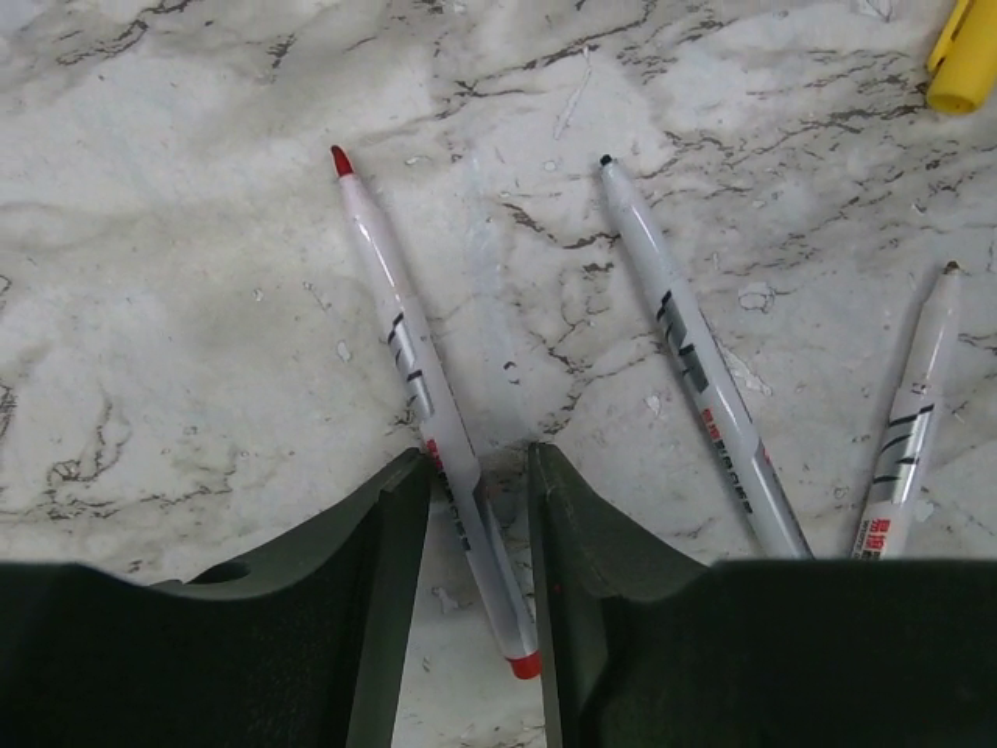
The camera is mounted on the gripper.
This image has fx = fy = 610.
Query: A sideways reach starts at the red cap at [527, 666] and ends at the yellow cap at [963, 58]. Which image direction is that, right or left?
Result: right
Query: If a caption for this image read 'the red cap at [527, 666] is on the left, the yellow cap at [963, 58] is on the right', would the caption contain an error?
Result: no
